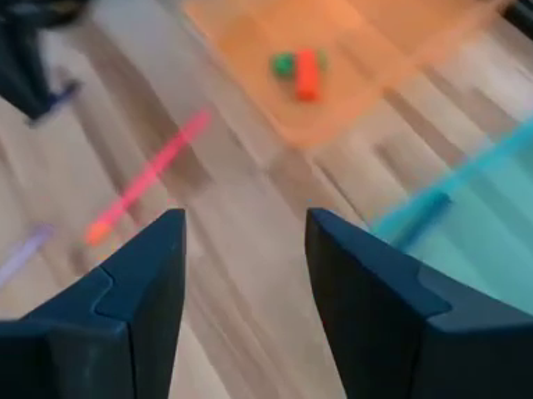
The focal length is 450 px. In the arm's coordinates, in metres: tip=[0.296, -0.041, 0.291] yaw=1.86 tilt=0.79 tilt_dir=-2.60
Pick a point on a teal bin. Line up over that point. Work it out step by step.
Teal bin: at (526, 225)
Going straight down, the gripper lands at: (310, 306)
Gap right in the picture ≈ 0.179 m
Gap up in the picture ≈ 0.061 m
Picture right, in the arm's axes = (cos(yaw), sin(yaw)) = (cos(1.86), sin(1.86)) = (-0.285, 0.958)
Picture up, in the arm's axes = (-sin(yaw), cos(yaw)) = (-0.958, -0.285)
Move = gap right * picture right + gap up * picture up = 0.179 * (-0.285, 0.958) + 0.061 * (-0.958, -0.285) = (-0.109, 0.154) m
Target = tip + move = (0.296, -0.041) + (-0.109, 0.154) = (0.187, 0.113) m
Distance to move = sqrt((-0.109)^2 + 0.154^2) = 0.189 m
Lined up before moving (within 0.02 m)? 0.189 >= 0.02, so no
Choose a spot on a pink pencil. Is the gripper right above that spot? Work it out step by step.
Pink pencil: at (155, 167)
Going straight down, the gripper lands at: (310, 306)
Gap right in the picture ≈ -0.143 m
Gap up in the picture ≈ 0.134 m
Picture right, in the arm's axes = (cos(yaw), sin(yaw)) = (cos(1.86), sin(1.86)) = (-0.285, 0.958)
Picture up, in the arm's axes = (-sin(yaw), cos(yaw)) = (-0.958, -0.285)
Move = gap right * picture right + gap up * picture up = -0.143 * (-0.285, 0.958) + 0.134 * (-0.958, -0.285) = (-0.088, -0.175) m
Target = tip + move = (0.296, -0.041) + (-0.088, -0.175) = (0.208, -0.216) m
Distance to move = sqrt((-0.088)^2 + (-0.175)^2) = 0.196 m
Lined up (within 0.02 m)? 0.196 >= 0.02, so no
